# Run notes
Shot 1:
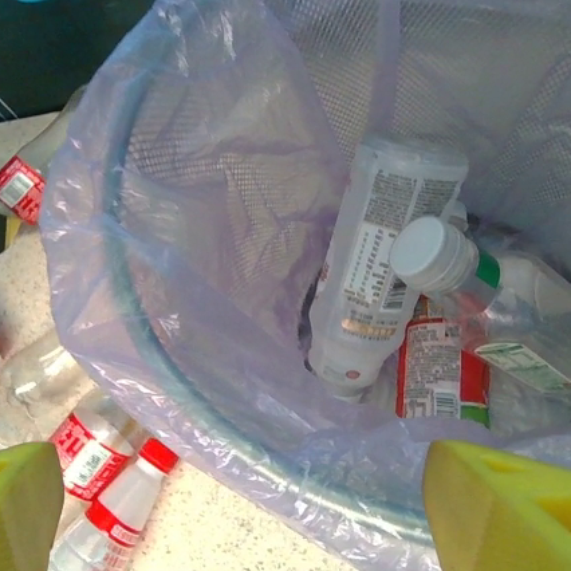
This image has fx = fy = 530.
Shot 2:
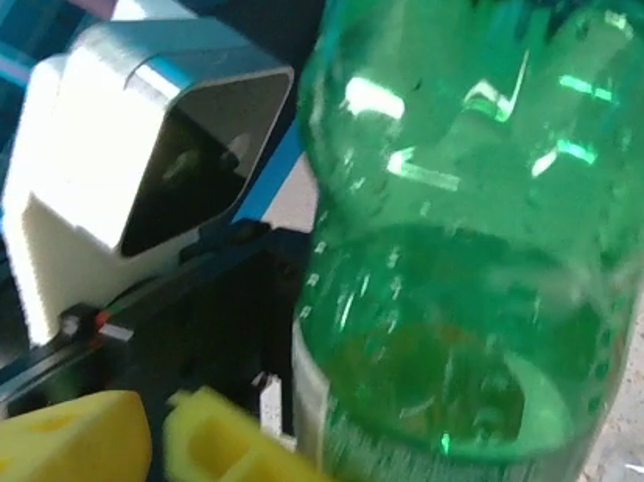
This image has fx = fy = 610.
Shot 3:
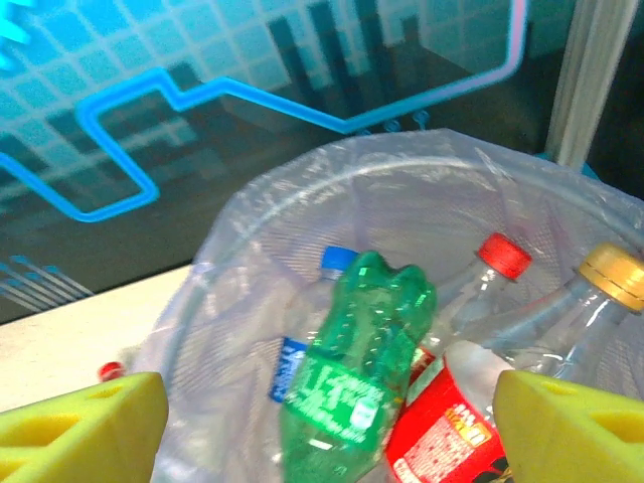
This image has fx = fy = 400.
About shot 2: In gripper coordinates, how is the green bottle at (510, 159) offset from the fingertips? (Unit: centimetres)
right: 1.3, up: 4.1, forward: 0.5

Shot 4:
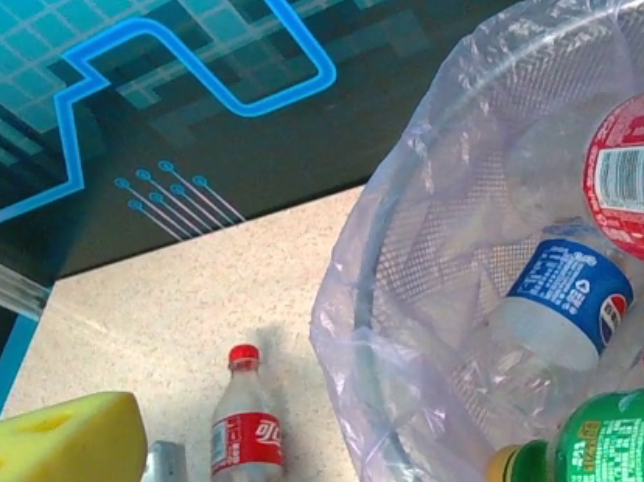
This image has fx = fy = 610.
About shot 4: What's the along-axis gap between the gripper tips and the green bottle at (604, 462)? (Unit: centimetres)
6.2

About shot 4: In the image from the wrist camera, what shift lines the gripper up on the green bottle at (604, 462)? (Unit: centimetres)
right: 6.0, down: 8.3

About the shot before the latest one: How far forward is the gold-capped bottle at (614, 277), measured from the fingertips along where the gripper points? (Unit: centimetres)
8.0

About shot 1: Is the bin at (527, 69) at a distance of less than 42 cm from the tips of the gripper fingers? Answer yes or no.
Yes.

